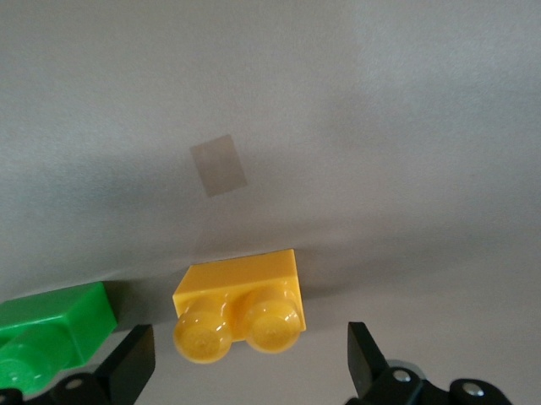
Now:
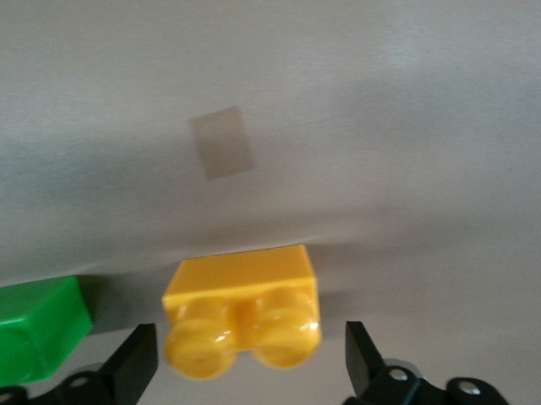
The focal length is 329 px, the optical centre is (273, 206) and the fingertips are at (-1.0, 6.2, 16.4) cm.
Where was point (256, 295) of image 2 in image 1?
[248, 291]
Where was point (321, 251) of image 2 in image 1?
[309, 255]
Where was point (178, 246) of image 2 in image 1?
[186, 254]
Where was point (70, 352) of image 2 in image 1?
[98, 346]
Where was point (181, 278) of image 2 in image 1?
[188, 280]
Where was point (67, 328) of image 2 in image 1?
[95, 326]
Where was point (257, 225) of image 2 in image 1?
[252, 234]
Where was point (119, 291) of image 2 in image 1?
[138, 294]
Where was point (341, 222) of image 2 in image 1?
[325, 228]
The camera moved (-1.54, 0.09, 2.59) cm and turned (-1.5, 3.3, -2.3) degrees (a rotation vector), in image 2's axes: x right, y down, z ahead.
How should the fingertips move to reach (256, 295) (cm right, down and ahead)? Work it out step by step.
Same point in image 1: (248, 291)
Lens distortion: small
With the camera's turn undone = (248, 291) rotated by (1.5, -3.3, 2.3) degrees = (226, 281)
Parallax in x = 226 - 256 = -30 px
Pixels from centre = 226 - 273 = -47 px
Depth = (focal length × move right - pixels from centre × move ahead) / parallax = (329 × (-1.54) - (-47) × 2.59) / (-30) = (-506.66 - (-121.73)) / (-30) = -384.93 / (-30) = 12.8 cm
Right of the camera = (x - centre x) × depth / focal length = (256 - 273) × 12.8 / 329 = -0.7 cm
Down from the camera = (y - centre y) × depth / focal length = (295 - 206) × 12.8 / 329 = 3.5 cm
Offset = (right, down, depth) - fingertips = (-0.7, 3.5, 12.8) - (-1.0, 6.2, 16.4) = (0.3, -2.7, -3.6) cm
If I closed now, would that point be between the fingertips? no
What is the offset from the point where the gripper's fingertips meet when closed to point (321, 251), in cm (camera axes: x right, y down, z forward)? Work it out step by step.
Same point in image 1: (309, 255)
Lens distortion: small
With the camera's turn undone = (309, 255) rotated by (1.5, -3.3, 2.3) degrees = (288, 247)
Parallax in x = 288 - 321 = -33 px
Pixels from centre = 288 - 273 = 15 px
Depth = (focal length × move right - pixels from centre × move ahead) / parallax = (329 × (-1.54) - 15 × 2.59) / (-33) = (-506.66 - 38.85) / (-33) = -545.51 / (-33) = 16.5 cm
Right of the camera = (x - centre x) × depth / focal length = (321 - 273) × 16.5 / 329 = 2.4 cm
Down from the camera = (y - centre y) × depth / focal length = (251 - 206) × 16.5 / 329 = 2.3 cm
Offset = (right, down, depth) - fingertips = (2.4, 2.3, 16.5) - (-1.0, 6.2, 16.4) = (3.4, -3.9, 0.1) cm
If I closed now, would that point be between the fingertips? no
